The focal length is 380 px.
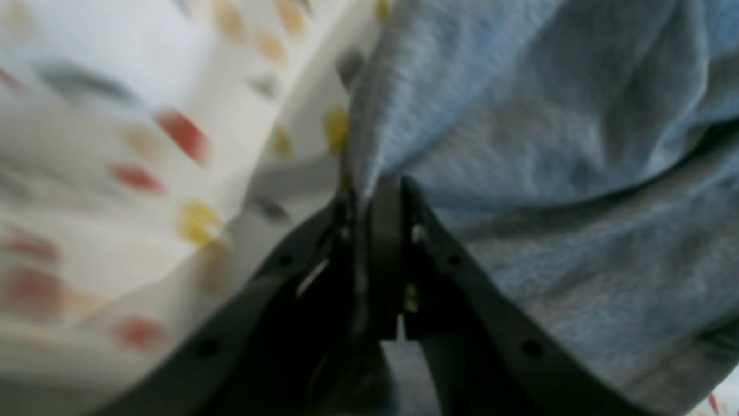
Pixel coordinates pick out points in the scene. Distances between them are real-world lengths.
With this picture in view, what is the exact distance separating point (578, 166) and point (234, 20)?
0.133 m

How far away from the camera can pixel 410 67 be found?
0.391 ft

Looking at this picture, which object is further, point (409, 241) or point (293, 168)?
point (293, 168)

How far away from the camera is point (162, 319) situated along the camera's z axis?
0.390 feet

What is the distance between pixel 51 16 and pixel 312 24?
0.073m

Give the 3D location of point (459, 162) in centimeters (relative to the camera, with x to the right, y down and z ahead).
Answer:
(3.1, -1.6, 13.1)

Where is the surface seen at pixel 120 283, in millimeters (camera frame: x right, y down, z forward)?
(-76, 23, 116)

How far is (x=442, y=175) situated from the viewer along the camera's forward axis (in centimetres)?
13.0

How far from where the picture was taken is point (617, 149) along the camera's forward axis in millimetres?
151

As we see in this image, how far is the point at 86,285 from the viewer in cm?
11.3

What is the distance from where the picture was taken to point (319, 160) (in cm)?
13.4

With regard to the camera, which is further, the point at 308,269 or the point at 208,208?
the point at 208,208

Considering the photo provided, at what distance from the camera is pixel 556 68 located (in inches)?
5.70

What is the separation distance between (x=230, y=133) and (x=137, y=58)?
0.107 feet

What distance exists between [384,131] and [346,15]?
4.8 centimetres

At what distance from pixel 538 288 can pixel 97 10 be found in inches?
6.87

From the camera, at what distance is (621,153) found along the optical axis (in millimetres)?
152

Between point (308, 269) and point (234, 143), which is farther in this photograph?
point (234, 143)

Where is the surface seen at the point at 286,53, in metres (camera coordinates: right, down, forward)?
(-0.027, -0.051, 0.128)

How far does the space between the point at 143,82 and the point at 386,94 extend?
0.072 metres

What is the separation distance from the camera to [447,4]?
4.87 inches
